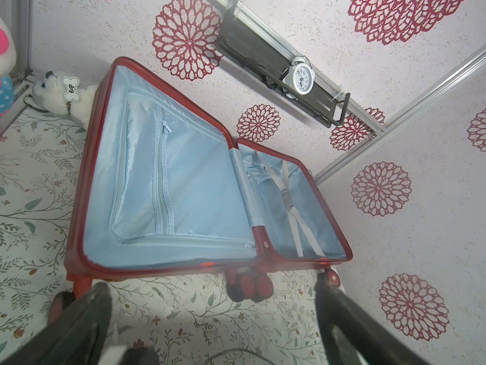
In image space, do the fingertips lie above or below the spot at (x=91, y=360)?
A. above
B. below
A. above
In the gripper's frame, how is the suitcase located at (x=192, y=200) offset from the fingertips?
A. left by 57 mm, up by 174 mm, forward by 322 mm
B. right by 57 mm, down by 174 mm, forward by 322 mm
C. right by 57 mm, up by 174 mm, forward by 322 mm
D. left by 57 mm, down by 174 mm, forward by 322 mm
D. left by 57 mm, down by 174 mm, forward by 322 mm
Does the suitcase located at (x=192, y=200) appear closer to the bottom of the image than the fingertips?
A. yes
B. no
B. no
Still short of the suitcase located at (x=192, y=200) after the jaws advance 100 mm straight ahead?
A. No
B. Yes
B. Yes
